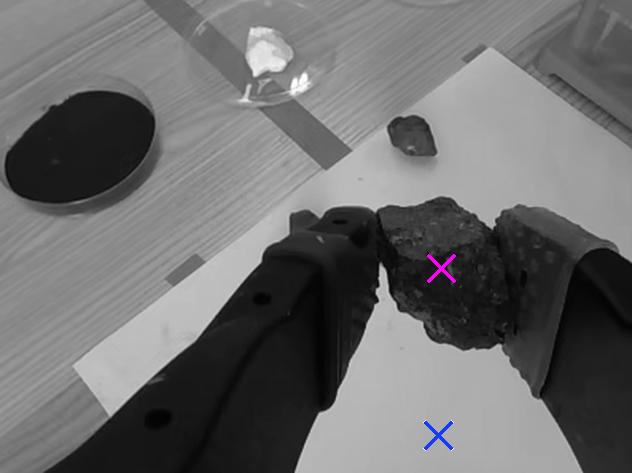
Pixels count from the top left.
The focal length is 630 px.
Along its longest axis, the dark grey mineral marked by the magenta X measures 0.039 m.
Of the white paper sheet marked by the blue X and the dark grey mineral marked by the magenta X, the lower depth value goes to the dark grey mineral.
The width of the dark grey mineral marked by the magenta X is 0.027 m.
